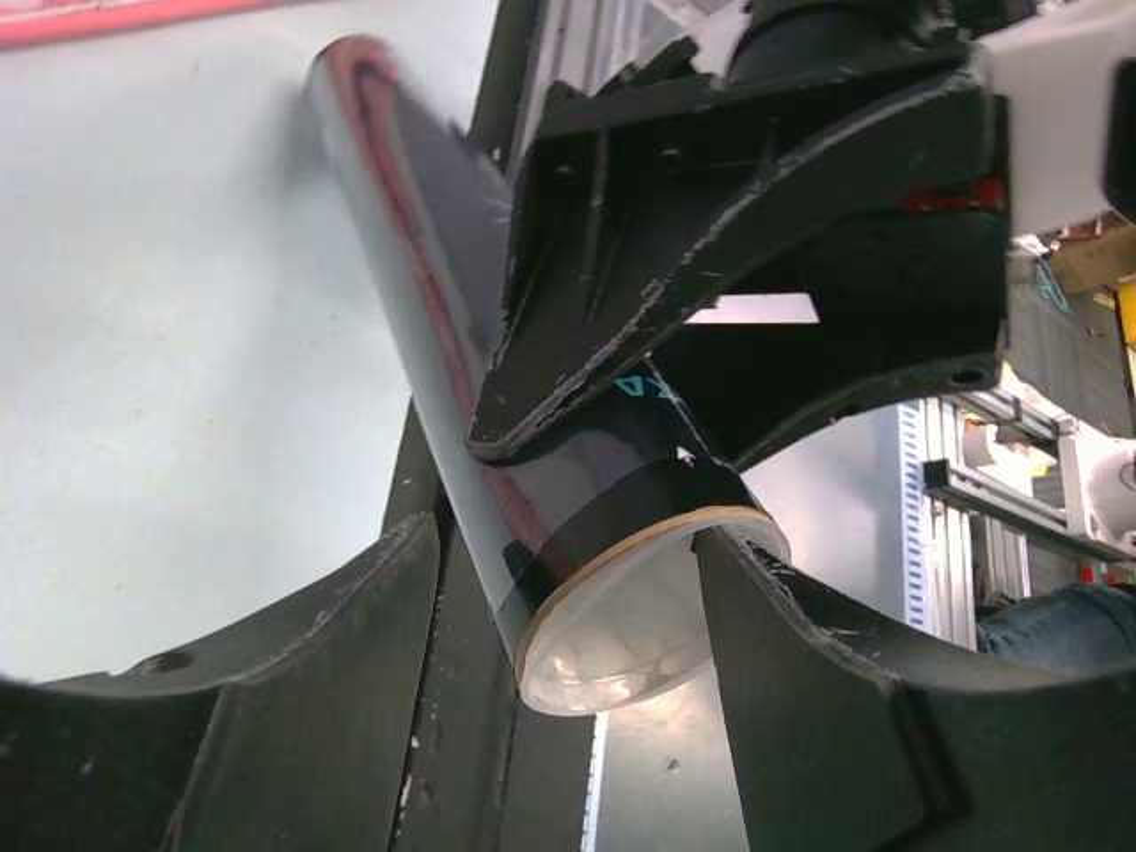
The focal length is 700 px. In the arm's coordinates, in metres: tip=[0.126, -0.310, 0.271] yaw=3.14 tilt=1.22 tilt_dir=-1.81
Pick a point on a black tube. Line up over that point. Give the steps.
Black tube: at (577, 531)
Spot straight below the gripper: (565, 513)
Gap right in the image: about -0.004 m
Gap up in the image: about -0.005 m
Image right, in the arm's axes = (cos(yaw), sin(yaw)) = (cos(3.14), sin(3.14)) = (-1.000, 0.002)
Image up, in the arm's axes = (-sin(yaw), cos(yaw)) = (-0.002, -1.000)
Move = gap right * image right + gap up * image up = -0.004 * (-1.000, 0.002) + (-0.005) * (-0.002, -1.000) = (0.004, 0.005) m
Target = tip + move = (0.126, -0.310) + (0.004, 0.005) = (0.130, -0.305) m
Distance to move = sqrt(0.004^2 + 0.005^2) = 0.006 m
Lined up already (within 0.02 m)? 0.006 < 0.02, so yes
